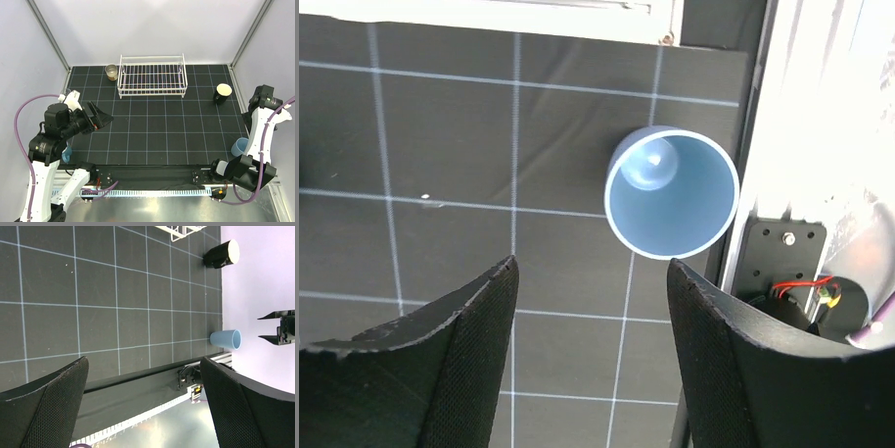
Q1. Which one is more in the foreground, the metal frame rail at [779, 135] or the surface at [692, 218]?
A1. the surface at [692, 218]

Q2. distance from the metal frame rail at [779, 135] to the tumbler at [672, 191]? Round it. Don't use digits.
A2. ten centimetres

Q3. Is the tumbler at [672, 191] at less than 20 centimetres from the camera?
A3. nope

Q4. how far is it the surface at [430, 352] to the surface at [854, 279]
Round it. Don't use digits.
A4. thirty-nine centimetres

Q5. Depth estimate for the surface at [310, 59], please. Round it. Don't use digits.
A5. thirty centimetres

